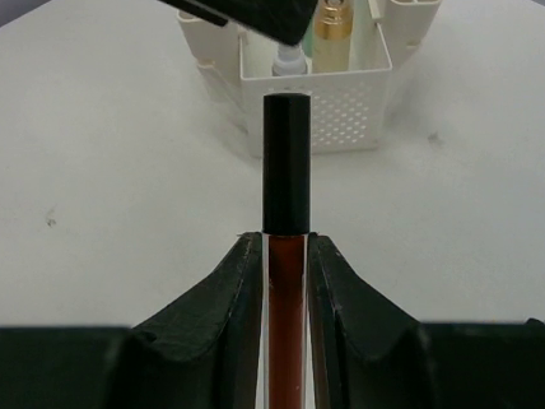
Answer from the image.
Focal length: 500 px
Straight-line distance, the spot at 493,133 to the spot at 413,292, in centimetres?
Roughly 19 cm
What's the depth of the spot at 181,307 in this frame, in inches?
Roughly 4 in
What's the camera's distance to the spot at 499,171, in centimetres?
Roughly 44 cm
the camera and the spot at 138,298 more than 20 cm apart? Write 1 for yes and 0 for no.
1
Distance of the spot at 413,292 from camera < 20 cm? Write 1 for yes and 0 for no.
0
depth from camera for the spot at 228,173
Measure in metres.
Roughly 0.46 m
